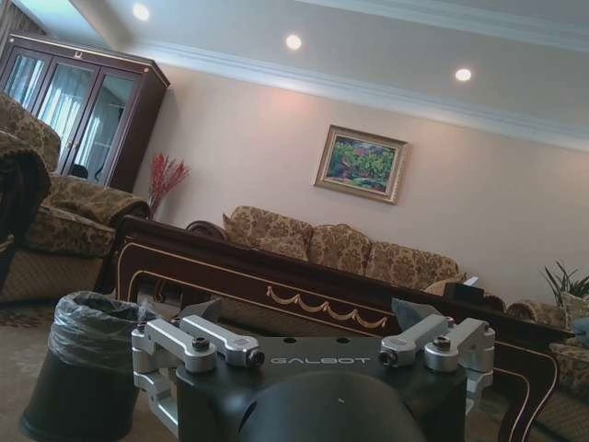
> How much distance separates the camera from the spot at pixel (51, 390) in m?
0.74 metres
> How far does the spot at pixel (127, 299) lie from the point of view of this shot in m?
1.40 metres
> Distance from camera: which is greater, the spot at pixel (485, 106) or the spot at pixel (277, 277)?
the spot at pixel (485, 106)
> Find the distance between the spot at pixel (137, 140) and the camera. Give it in m.
3.57 metres
